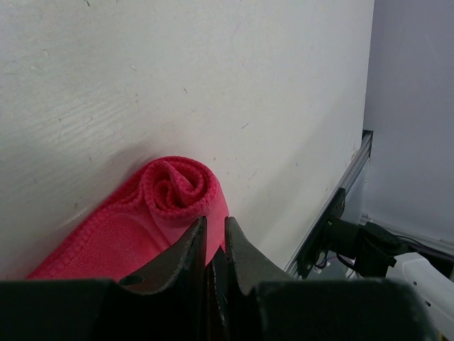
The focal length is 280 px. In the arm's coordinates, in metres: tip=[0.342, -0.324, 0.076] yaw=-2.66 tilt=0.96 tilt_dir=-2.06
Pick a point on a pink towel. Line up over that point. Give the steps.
Pink towel: pixel (144, 217)
Going straight down, the gripper lands at: (181, 203)
Gap right in the picture ~ -0.011 m
Gap up in the picture ~ -0.013 m
Picture right, in the arm's axes = (cos(yaw), sin(yaw)) = (cos(-2.66), sin(-2.66)) = (-0.886, -0.463)
Picture up, in the arm's axes = (-sin(yaw), cos(yaw)) = (0.463, -0.886)
Move = gap right * picture right + gap up * picture up = -0.011 * (-0.886, -0.463) + (-0.013) * (0.463, -0.886) = (0.004, 0.017) m
Goal = tip + move = (0.342, -0.324) + (0.004, 0.017) = (0.346, -0.307) m
Length of the move = sqrt(0.004**2 + 0.017**2) = 0.017 m
Lined up before the move (within 0.02 m)? 0.017 < 0.02, so yes
